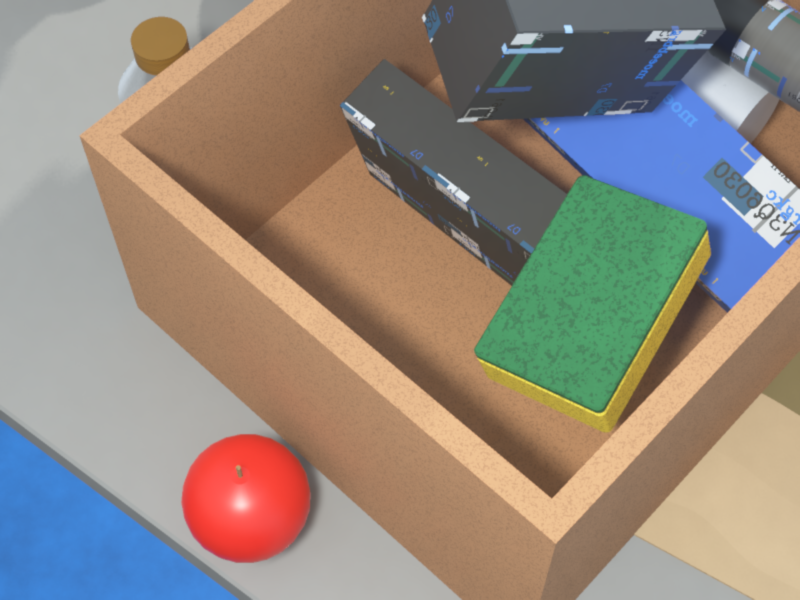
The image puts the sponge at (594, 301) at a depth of 67 cm.
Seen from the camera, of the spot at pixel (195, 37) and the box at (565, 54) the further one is the spot at pixel (195, 37).
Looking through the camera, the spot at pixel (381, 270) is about 83 cm away.
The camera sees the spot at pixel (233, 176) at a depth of 78 cm.
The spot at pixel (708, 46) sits 69 cm from the camera.
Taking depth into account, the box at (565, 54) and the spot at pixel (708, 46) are 8 cm apart.
